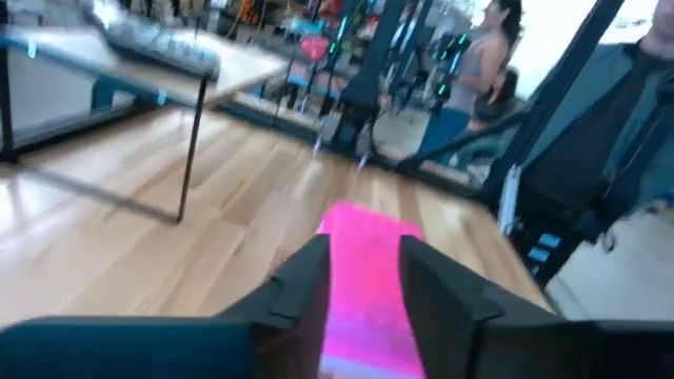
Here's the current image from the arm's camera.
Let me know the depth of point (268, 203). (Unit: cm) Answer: about 50.5 cm
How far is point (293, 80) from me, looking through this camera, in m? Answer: about 1.866 m
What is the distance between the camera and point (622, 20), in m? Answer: about 0.685 m
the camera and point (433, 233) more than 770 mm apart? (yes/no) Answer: no
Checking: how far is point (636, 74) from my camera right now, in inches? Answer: about 27.8 in
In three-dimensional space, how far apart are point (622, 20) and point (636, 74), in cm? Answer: about 11.4 cm
